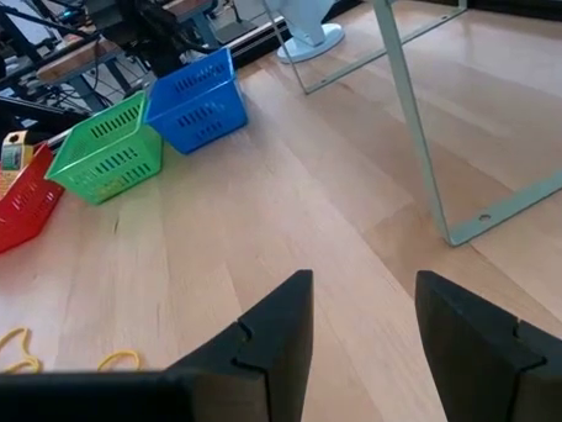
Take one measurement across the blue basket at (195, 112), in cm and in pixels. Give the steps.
Real span ≈ 10.3 cm
Edge pixels: (152, 126), (236, 85)
Span in the image = √((236 - 152)² + (126 - 85)²) = 93 px
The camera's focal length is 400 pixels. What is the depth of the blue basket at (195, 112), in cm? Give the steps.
Distance = focal length × real span / span in the image = 400 × 10.3 / 93 = 44.3 cm
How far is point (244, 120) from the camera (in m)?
0.471
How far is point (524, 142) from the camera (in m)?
0.283
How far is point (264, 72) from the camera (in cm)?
59.0
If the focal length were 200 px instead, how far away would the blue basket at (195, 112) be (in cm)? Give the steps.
Distance = focal length × real span / span in the image = 200 × 10.3 / 93 = 22.2 cm
